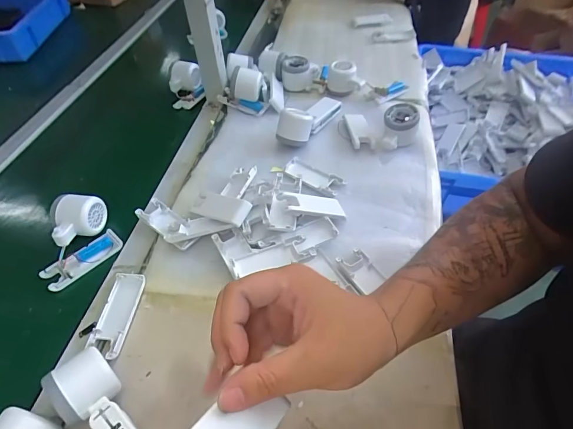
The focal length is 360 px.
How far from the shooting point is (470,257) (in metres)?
0.311

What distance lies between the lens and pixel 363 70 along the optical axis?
3.286 ft

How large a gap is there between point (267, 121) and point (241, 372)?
1.873 ft

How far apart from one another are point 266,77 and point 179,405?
2.010 ft

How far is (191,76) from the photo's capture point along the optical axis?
2.569ft

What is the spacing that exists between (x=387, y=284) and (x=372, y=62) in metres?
0.856

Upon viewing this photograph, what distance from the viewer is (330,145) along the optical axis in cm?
64.0

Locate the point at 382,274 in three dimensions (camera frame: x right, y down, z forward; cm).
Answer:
(12.5, 7.8, 46.4)

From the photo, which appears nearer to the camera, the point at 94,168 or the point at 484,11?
the point at 94,168

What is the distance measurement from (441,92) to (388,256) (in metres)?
0.644

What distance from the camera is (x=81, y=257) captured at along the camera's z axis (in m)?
0.497

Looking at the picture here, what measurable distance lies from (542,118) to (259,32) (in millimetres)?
800

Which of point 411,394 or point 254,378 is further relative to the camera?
point 411,394

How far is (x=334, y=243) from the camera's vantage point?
19.67 inches

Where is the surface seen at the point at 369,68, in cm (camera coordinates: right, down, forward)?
(23.1, -41.1, 100.3)

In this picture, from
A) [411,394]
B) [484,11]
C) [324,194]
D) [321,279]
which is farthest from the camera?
[484,11]

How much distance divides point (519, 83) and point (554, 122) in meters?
0.155

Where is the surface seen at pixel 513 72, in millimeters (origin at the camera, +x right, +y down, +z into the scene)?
(565, -353, 891)

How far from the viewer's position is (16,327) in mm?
453

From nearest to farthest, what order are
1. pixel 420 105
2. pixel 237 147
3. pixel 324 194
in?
pixel 324 194 → pixel 237 147 → pixel 420 105

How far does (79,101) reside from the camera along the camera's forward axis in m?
0.878

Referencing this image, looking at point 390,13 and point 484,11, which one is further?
point 484,11

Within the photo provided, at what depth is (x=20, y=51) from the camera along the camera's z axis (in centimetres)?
89.8
